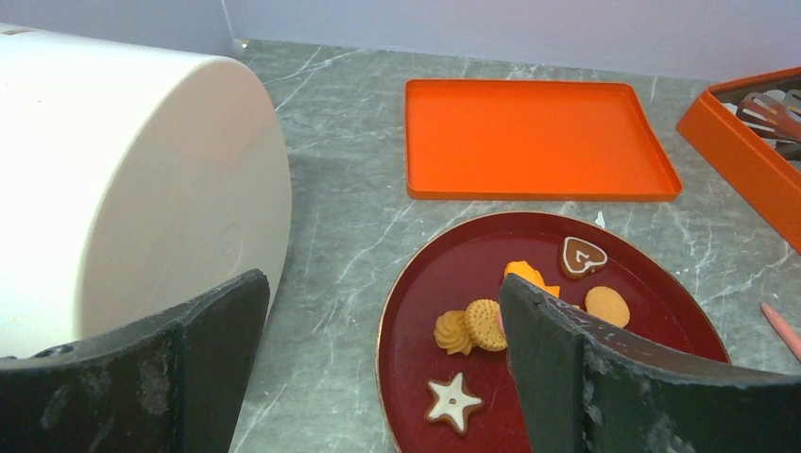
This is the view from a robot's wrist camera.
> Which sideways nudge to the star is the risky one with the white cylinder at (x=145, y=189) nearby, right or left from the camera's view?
left
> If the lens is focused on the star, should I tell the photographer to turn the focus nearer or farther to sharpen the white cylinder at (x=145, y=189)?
nearer
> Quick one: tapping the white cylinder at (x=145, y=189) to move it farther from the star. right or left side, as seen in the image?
right
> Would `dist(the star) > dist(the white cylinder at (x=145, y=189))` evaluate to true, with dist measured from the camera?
yes
